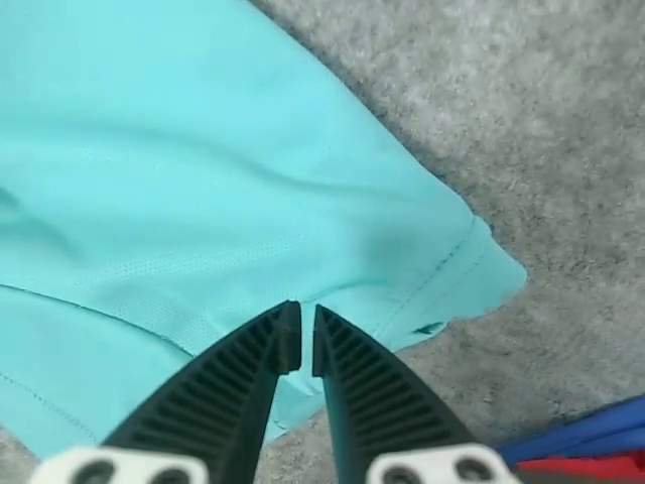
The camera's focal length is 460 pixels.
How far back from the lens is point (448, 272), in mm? ~173 millimetres
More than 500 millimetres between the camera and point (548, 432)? No
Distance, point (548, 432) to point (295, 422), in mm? ~121 millimetres
